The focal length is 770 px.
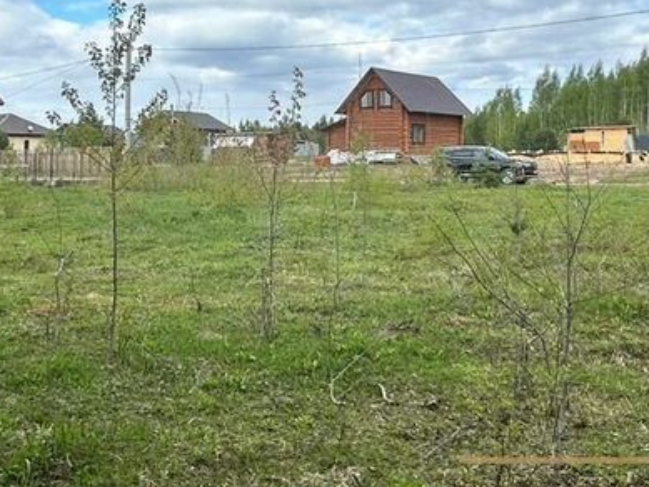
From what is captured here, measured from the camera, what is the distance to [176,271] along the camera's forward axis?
731cm

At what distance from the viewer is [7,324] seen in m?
5.19

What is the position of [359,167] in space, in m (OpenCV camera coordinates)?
(0.44, -1.22, 11.86)

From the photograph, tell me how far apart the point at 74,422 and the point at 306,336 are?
6.16 ft

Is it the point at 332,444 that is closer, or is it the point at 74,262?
the point at 332,444

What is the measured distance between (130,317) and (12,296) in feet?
4.44

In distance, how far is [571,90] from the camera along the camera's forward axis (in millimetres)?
46932

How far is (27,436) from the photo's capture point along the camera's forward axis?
3313mm

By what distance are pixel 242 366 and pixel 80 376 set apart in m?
0.89

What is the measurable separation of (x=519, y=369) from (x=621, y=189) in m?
12.3

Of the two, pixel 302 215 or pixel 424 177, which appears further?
pixel 424 177

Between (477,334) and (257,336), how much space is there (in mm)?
1398

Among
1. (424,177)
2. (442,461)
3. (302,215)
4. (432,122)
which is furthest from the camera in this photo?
(432,122)

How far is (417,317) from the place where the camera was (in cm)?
562

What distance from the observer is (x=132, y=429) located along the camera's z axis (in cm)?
343

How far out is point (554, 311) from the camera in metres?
5.57

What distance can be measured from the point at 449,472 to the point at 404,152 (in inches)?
948

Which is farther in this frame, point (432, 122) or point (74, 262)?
point (432, 122)

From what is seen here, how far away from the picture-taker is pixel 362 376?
14.1 feet

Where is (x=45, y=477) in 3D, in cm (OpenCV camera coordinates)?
(-109, 89, 298)

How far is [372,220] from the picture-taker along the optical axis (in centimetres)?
1099

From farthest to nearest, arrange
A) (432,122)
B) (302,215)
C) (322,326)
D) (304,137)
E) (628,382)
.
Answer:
(432,122)
(302,215)
(304,137)
(322,326)
(628,382)

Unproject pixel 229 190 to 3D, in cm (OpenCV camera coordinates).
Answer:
(-173, -96, 1316)
